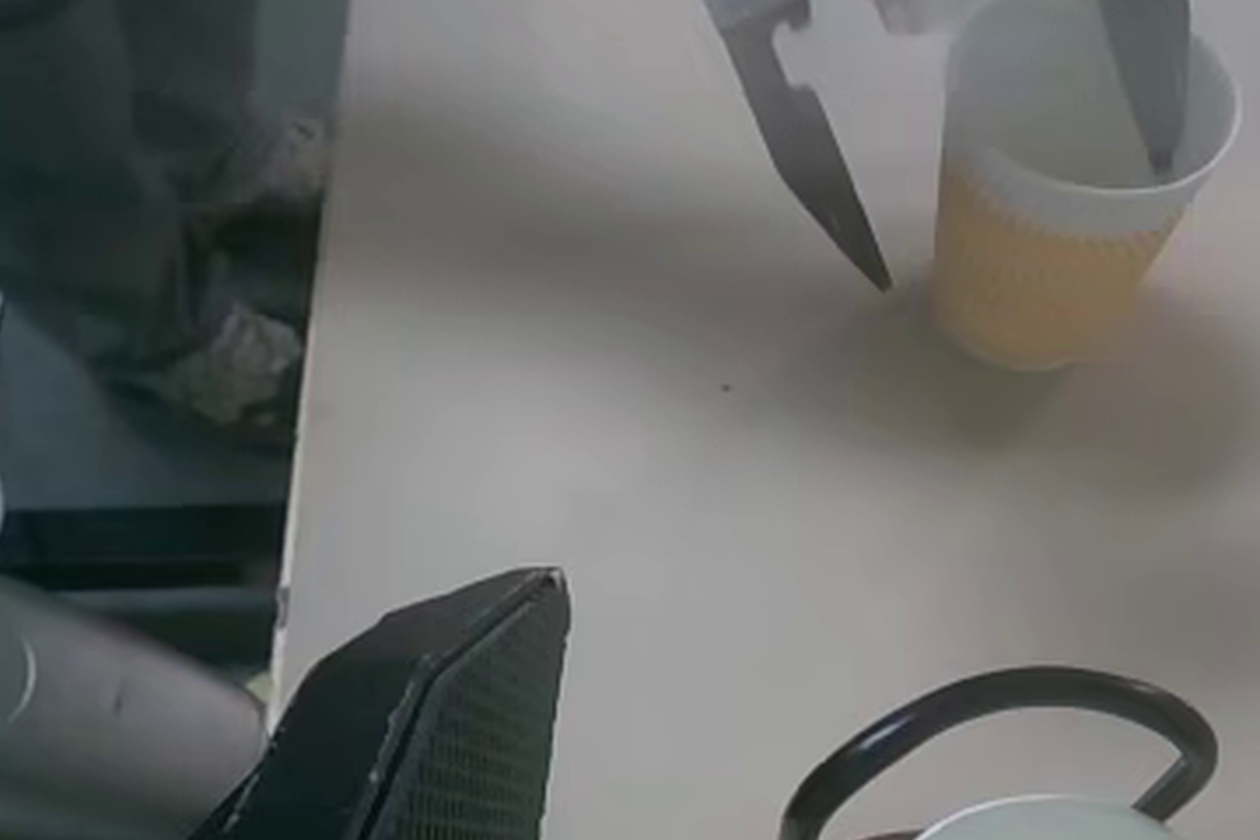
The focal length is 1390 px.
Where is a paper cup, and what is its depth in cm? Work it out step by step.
Position in the image: (1058, 211)
Endpoints: (945, 126), (1164, 236)
Apparent size = √((1164 - 945)² + (236 - 126)²) = 245 px
Physical size ≈ 5.9 cm
Depth = focal length · physical size / apparent size = 1390 · 5.9 / 245 = 33.5 cm
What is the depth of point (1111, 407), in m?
0.383
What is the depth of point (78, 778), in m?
0.431
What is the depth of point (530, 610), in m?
0.093
